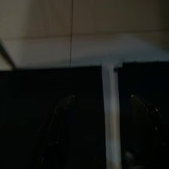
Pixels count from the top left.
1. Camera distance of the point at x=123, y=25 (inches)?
Its depth is about 33.0 inches.
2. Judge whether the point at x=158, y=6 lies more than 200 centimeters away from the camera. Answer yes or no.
no
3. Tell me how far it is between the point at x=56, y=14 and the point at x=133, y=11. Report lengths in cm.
I get 46.3 centimeters.
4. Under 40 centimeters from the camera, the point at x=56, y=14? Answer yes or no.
no
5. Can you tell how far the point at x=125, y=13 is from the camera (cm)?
The depth is 85.2 centimeters.
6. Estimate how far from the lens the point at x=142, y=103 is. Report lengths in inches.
About 3.6 inches from the camera.
